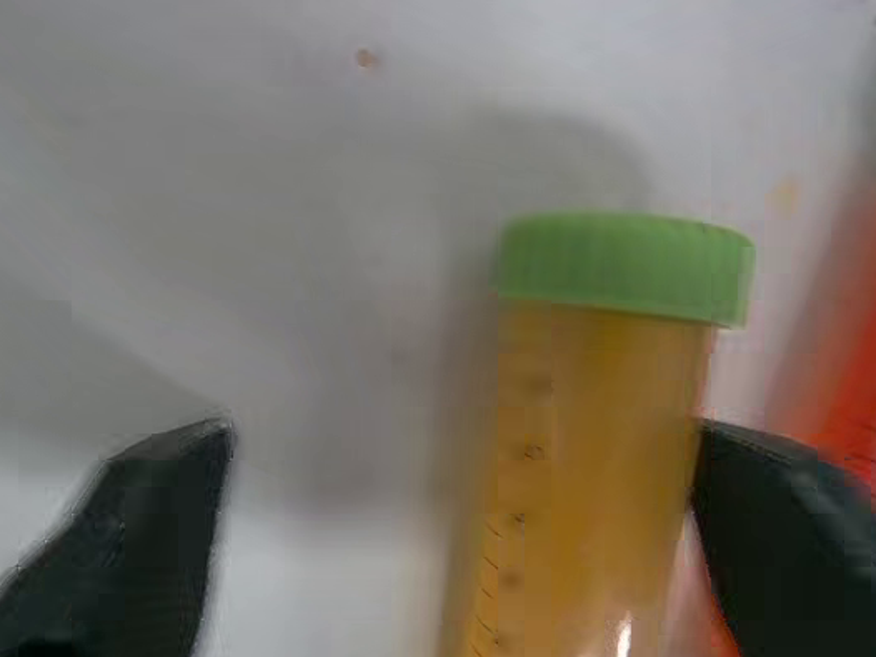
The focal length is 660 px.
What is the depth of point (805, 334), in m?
0.12
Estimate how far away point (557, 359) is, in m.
0.09
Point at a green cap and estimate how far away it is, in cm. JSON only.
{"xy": [618, 262], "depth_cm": 8.4}
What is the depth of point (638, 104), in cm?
10.7
